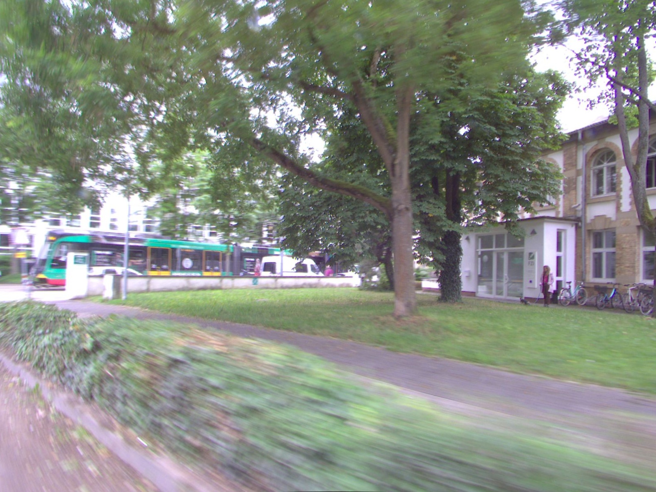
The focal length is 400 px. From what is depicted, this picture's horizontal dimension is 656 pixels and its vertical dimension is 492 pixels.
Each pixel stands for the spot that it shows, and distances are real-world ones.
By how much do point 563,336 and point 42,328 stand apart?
867 cm

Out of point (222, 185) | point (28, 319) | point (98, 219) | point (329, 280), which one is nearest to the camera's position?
point (28, 319)

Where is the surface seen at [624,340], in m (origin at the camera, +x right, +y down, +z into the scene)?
(5.36, 1.65, 7.18)

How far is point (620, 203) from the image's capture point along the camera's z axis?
16847 millimetres

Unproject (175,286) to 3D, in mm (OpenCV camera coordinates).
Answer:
(-7255, 1865, 19190)

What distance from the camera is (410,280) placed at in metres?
8.84

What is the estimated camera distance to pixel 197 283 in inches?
791

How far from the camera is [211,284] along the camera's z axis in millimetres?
20672

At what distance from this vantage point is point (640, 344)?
702 cm

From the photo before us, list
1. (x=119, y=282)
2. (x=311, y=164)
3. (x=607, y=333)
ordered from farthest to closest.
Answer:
(x=119, y=282) > (x=311, y=164) > (x=607, y=333)

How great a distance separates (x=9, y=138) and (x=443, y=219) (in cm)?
1099

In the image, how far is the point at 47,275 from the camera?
74.8ft

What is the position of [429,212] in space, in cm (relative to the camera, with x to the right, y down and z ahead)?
(331, -104, 1305)

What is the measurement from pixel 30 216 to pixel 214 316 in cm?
3216

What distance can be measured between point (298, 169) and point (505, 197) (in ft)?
24.1

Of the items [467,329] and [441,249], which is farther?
[441,249]

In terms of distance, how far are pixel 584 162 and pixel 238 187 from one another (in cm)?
1563

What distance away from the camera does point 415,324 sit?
8280 mm

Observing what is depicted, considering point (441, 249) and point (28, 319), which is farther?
point (441, 249)

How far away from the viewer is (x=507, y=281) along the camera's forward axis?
19.9 m

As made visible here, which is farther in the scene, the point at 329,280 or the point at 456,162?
the point at 329,280

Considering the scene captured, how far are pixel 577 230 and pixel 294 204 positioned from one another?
13262mm

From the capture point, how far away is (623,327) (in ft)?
29.5
